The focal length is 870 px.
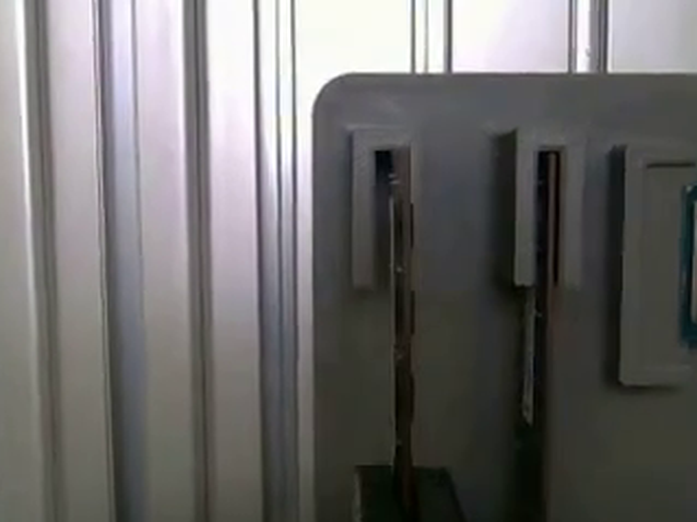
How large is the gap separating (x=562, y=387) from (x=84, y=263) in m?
0.123

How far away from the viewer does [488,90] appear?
0.682 ft

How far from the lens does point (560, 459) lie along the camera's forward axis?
21.5 cm

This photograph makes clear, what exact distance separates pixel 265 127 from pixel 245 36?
0.023m

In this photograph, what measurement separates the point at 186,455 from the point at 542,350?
9.4 centimetres

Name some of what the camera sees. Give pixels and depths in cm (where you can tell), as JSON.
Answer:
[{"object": "ram", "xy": [400, 304]}, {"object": "grey holder", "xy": [687, 477], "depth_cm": 21.6}]

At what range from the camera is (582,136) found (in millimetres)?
207

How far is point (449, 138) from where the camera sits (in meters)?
0.207

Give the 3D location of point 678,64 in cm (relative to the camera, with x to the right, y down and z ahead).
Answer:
(8.2, -4.9, 21.5)

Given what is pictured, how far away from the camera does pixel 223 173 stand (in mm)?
216

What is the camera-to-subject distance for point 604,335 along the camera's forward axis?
0.693 ft

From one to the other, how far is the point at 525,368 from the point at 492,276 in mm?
24

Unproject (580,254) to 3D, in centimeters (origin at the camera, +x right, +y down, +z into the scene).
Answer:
(5.1, -0.1, 19.0)

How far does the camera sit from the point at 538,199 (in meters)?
0.195

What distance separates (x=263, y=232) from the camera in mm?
218
